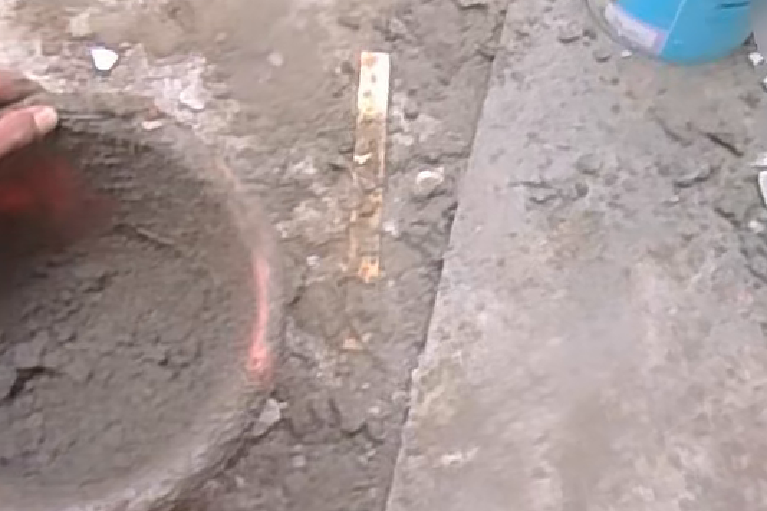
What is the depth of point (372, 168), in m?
0.822
